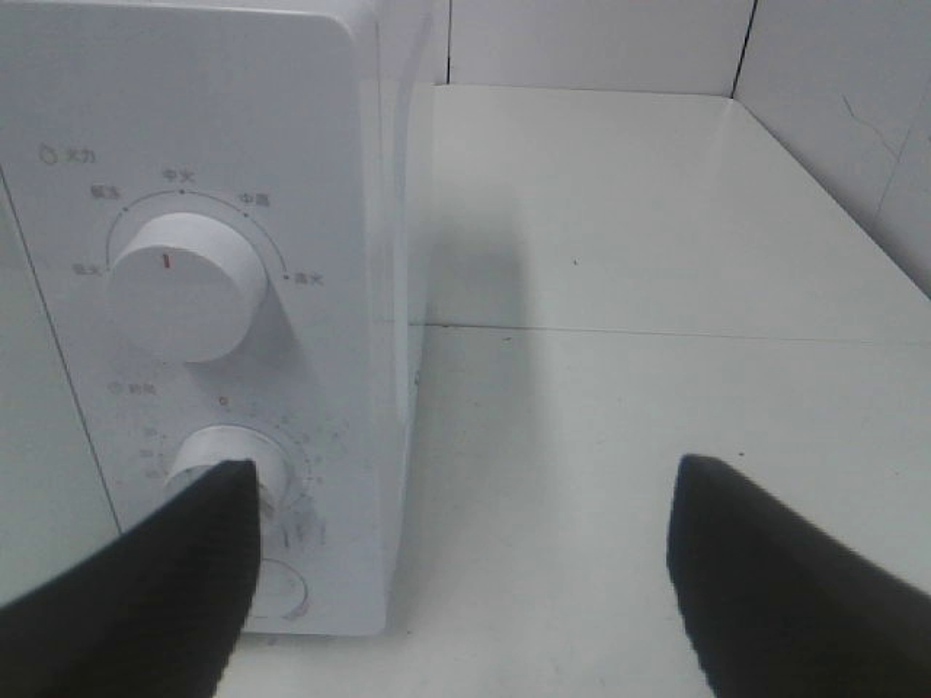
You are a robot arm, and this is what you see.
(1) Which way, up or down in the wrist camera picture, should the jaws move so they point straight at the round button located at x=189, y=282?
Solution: Up
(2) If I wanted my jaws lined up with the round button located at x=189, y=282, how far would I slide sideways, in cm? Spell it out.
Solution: Left seven centimetres
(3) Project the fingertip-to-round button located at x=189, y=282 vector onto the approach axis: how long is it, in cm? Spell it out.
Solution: Eight centimetres
